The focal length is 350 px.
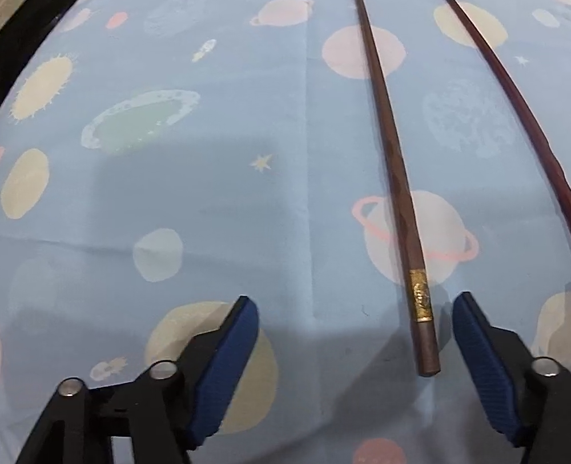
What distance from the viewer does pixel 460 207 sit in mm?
134

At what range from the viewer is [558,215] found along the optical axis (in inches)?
4.93

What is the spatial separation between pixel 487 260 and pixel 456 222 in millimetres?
21

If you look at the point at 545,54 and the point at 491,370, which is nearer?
the point at 491,370

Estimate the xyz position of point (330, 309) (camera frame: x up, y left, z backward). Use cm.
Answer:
(-2.9, -1.6, -12.7)

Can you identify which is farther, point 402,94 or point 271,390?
point 402,94

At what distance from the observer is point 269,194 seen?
0.148 m

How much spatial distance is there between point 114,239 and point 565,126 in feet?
0.788

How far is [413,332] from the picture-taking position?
11.8 centimetres

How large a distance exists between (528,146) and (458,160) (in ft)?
0.141

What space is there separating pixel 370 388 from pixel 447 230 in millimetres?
69

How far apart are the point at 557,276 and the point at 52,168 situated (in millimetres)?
266

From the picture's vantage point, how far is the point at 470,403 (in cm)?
10.6

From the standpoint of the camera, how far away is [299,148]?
15.5cm

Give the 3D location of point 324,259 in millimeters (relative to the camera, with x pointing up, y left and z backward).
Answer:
(-10, -15, -135)

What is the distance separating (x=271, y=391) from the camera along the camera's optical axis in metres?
0.119

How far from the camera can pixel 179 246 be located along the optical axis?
145mm

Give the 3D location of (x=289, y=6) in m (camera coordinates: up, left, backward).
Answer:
(0.147, 0.004, -0.198)

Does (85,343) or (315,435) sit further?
(85,343)

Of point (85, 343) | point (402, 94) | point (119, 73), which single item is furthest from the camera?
point (119, 73)

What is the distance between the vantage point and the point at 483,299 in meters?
0.119

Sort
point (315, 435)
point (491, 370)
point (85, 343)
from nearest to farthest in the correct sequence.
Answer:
1. point (491, 370)
2. point (315, 435)
3. point (85, 343)
